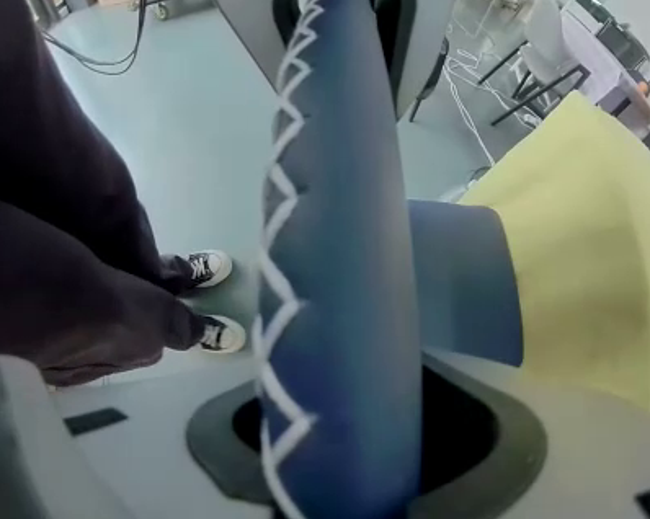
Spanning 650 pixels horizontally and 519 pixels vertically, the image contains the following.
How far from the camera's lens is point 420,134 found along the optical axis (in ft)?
3.617

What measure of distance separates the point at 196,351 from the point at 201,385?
0.364 ft

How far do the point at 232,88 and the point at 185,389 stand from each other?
4.328 feet

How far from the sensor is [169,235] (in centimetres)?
87.8

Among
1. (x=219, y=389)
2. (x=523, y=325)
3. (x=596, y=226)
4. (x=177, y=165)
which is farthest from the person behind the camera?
(x=177, y=165)

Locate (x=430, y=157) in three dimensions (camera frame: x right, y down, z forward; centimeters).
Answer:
(51.4, -50.5, 107.3)

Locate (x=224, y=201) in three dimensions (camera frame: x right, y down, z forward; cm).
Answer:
(-39.9, -21.8, 94.2)

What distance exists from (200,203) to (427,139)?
1.106 m

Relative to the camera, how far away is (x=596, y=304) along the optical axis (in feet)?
0.718

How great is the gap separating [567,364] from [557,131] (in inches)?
16.31

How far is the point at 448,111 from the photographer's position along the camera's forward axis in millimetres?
1165

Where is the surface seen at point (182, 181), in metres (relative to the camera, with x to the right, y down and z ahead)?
(-0.596, -0.298, 0.939)

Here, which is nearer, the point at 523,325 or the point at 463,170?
the point at 523,325

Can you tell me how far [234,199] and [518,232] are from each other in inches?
37.10

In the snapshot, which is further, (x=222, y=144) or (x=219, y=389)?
(x=222, y=144)

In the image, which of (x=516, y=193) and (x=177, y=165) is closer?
(x=516, y=193)

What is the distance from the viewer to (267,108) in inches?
41.90

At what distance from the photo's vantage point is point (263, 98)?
107.6 centimetres

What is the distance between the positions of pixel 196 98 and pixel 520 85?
2167 mm

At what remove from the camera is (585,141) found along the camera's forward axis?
0.763 feet

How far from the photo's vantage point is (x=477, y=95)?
124.7 centimetres

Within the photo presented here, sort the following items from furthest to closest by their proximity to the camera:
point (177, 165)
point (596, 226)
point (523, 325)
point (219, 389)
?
point (177, 165)
point (219, 389)
point (523, 325)
point (596, 226)

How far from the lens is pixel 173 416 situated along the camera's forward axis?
720 mm
